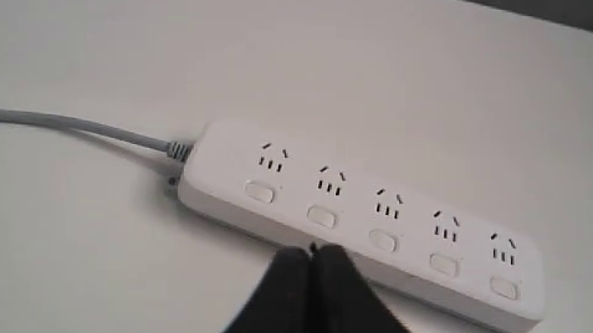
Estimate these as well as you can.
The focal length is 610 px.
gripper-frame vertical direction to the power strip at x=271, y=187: Down.
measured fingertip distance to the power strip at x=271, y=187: 25.7cm.
